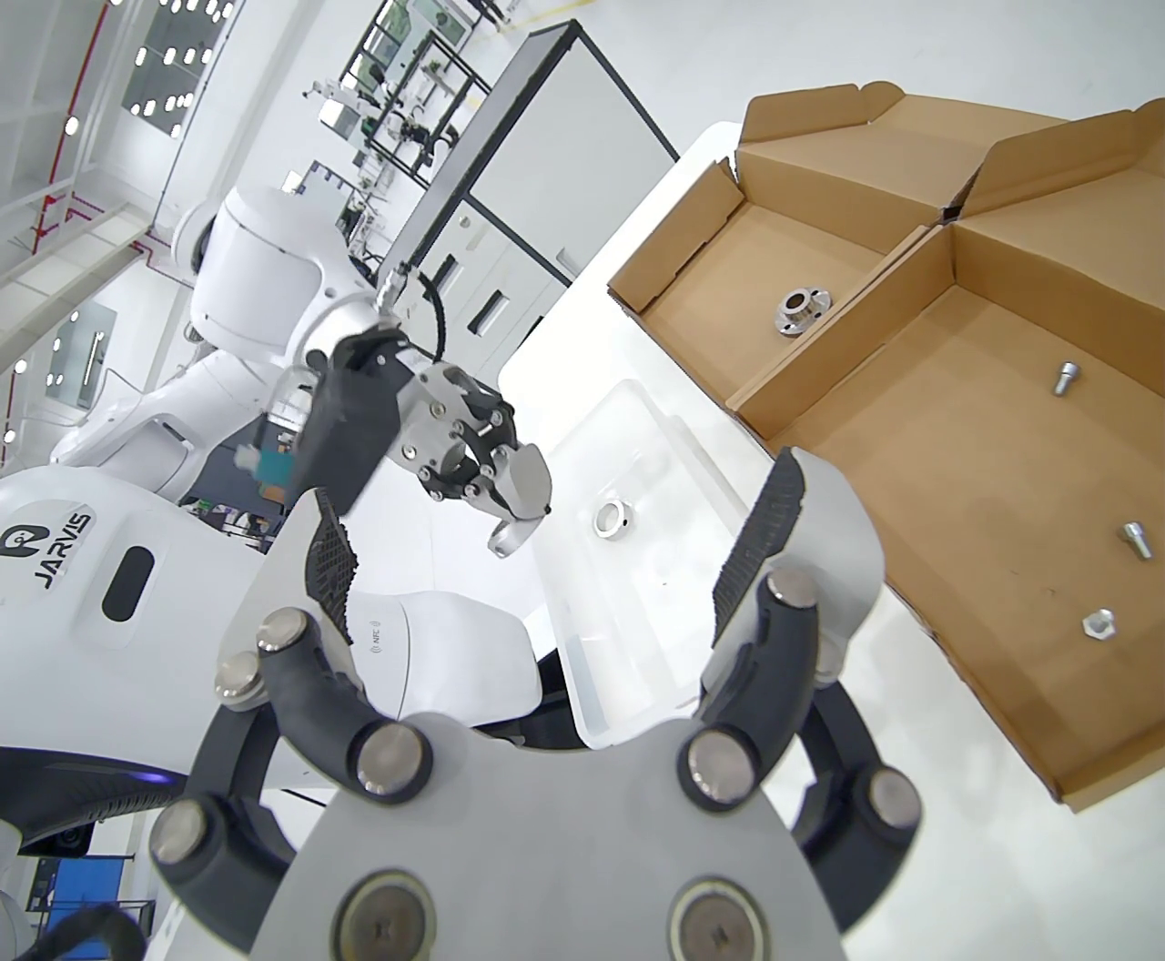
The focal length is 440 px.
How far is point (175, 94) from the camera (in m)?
4.32
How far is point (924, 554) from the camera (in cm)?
29.6
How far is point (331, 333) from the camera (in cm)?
26.2
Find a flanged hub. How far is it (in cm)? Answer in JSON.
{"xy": [801, 309], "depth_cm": 42.6}
